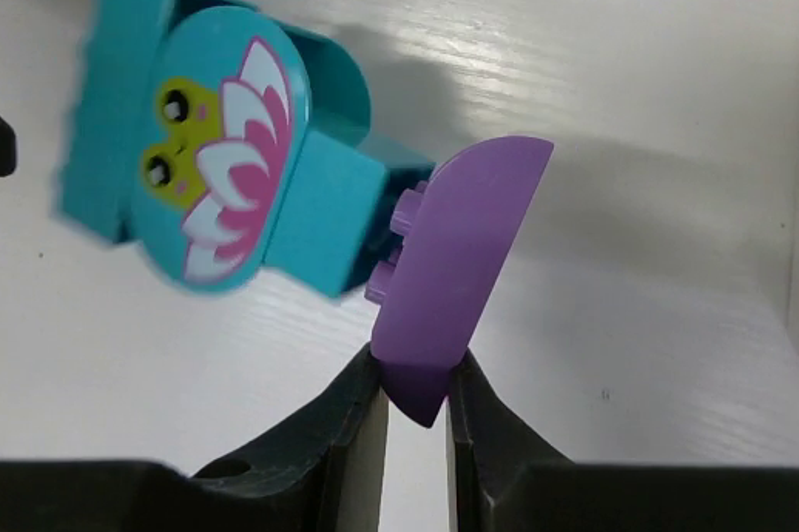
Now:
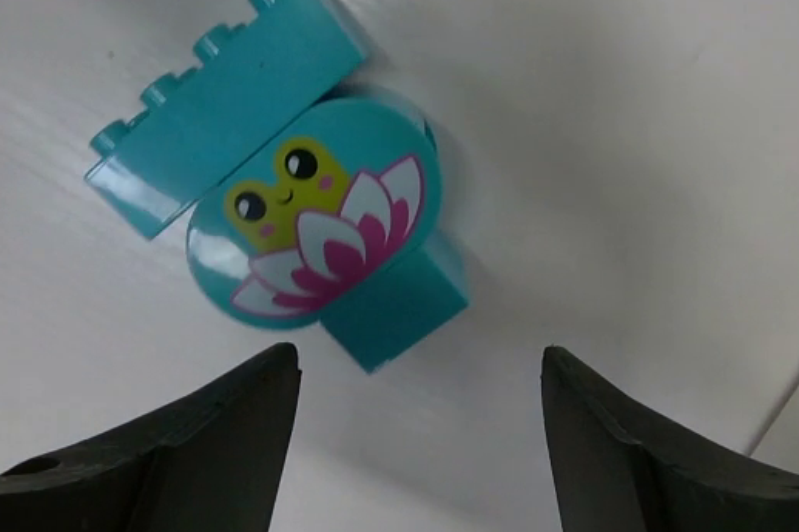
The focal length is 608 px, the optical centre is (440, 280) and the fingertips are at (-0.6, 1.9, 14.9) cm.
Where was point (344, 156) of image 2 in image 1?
[203, 76]
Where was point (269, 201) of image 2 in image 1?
[168, 157]
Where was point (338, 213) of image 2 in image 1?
[224, 135]
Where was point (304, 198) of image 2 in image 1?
[193, 137]
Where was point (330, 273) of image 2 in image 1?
[246, 202]
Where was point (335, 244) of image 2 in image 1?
[236, 169]
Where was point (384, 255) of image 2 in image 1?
[281, 155]
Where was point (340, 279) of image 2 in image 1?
[257, 204]
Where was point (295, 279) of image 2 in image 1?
[223, 225]
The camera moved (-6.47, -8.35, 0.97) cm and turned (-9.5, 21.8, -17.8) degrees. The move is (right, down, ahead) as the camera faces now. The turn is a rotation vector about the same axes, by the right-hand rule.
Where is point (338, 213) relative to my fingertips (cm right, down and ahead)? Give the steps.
Same point in image 1: (224, 135)
Lens distortion: small
Without the rotation = (224, 135) rotated by (9.5, -21.8, 17.8) degrees = (-23, -151)
Disparity in y = -151 - 213 = -364 px
Pixels from centre = -151 - 280 = -431 px
Depth = (focal length * move down - pixels from centre * move ahead) / disparity = (608 * (-8.35) - (-431) * 0.97) / (-364) = (-5076.8 - (-418.07)) / (-364) = -4658.73 / (-364) = 12.8 cm
Right of the camera = (x - centre x) * depth / focal length = (338 - 440) * 12.8 / 608 = -2.1 cm
Down from the camera = (y - centre y) * depth / focal length = (213 - 280) * 12.8 / 608 = -1.4 cm
From the fingertips = (right, down, depth) - fingertips = (-2.1, -1.4, 12.8) - (-0.6, 1.9, 14.9) = (-1.5, -3.3, -2.1) cm
Between the fingers? no
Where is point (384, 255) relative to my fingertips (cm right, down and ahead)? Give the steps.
Same point in image 1: (281, 155)
Lens distortion: small
Without the rotation = (281, 155) rotated by (9.5, -21.8, 17.8) degrees = (55, -87)
Disparity in y = -87 - 255 = -342 px
Pixels from centre = -87 - 280 = -367 px
Depth = (focal length * move down - pixels from centre * move ahead) / disparity = (608 * (-8.35) - (-367) * 0.97) / (-342) = (-5076.8 - (-355.99)) / (-342) = -4720.81 / (-342) = 13.8 cm
Right of the camera = (x - centre x) * depth / focal length = (384 - 440) * 13.8 / 608 = -1.3 cm
Down from the camera = (y - centre y) * depth / focal length = (255 - 280) * 13.8 / 608 = -0.6 cm
From the fingertips = (right, down, depth) - fingertips = (-1.3, -0.6, 13.8) - (-0.6, 1.9, 14.9) = (-0.7, -2.5, -1.1) cm
Between the fingers? no
